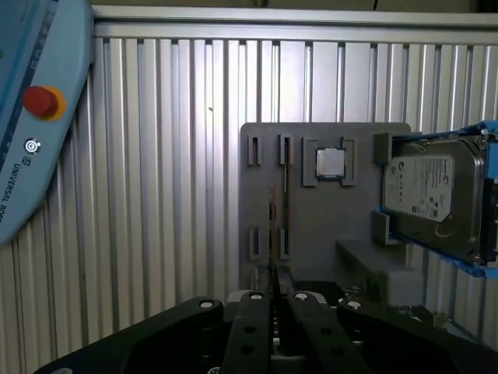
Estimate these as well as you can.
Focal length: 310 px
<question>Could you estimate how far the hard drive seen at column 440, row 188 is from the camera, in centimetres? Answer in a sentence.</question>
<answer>The hard drive seen at column 440, row 188 is at a depth of 27 cm.</answer>
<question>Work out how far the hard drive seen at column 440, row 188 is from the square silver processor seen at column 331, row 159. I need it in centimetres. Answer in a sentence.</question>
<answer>A string stretched from the hard drive seen at column 440, row 188 to the square silver processor seen at column 331, row 159 would measure 12 cm.</answer>
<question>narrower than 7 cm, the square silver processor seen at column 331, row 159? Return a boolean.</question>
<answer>true</answer>
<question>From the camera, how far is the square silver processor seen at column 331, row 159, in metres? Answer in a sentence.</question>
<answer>From where the picture was taken, the square silver processor seen at column 331, row 159 is about 0.36 m away.</answer>
